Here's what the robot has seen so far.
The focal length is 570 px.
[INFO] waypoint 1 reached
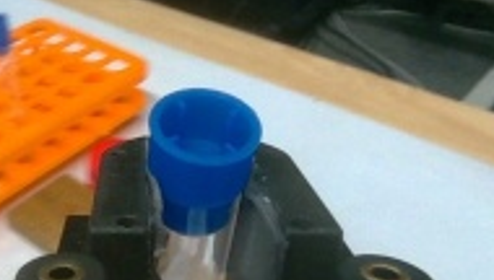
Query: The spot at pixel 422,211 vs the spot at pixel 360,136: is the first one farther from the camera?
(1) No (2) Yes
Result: 1
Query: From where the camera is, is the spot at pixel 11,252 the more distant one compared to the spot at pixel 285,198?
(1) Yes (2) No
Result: 1
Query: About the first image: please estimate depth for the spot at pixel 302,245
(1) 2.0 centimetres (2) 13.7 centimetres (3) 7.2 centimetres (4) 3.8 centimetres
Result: 3
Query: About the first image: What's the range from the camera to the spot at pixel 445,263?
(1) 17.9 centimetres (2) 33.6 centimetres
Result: 2
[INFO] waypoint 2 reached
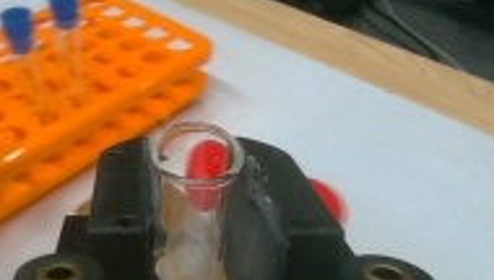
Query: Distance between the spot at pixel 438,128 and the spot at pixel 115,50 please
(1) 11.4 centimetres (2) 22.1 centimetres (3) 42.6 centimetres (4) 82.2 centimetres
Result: 2
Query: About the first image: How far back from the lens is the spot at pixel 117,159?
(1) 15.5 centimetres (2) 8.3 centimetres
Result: 2
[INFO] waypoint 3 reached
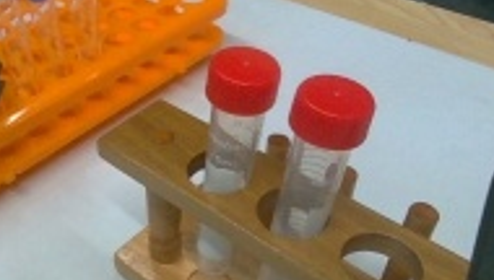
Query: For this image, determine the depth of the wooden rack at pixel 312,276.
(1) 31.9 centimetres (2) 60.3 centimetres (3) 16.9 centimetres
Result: 3
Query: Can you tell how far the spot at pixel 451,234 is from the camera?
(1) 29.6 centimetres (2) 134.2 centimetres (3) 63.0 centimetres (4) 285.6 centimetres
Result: 1
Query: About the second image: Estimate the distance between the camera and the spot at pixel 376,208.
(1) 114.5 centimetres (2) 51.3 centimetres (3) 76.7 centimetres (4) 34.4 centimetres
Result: 4
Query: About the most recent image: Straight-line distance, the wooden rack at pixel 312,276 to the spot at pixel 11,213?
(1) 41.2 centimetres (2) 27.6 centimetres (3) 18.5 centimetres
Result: 3
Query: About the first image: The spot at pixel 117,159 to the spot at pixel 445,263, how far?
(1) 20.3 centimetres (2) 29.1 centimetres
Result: 2
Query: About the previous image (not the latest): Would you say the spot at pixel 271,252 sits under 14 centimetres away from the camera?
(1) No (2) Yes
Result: 2
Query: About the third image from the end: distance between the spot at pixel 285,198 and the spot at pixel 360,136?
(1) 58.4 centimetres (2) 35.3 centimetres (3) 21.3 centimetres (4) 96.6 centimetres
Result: 2
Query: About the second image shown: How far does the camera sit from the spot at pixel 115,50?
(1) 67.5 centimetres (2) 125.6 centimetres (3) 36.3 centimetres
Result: 3
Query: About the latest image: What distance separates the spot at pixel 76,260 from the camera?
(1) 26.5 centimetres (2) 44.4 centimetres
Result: 1
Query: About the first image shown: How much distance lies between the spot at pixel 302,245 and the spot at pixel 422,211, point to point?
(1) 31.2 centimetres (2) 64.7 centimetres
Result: 1
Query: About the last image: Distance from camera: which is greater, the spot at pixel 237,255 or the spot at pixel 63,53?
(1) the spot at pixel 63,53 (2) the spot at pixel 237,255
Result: 1
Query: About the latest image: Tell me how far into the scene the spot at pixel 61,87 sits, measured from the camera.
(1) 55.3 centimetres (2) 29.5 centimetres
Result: 2
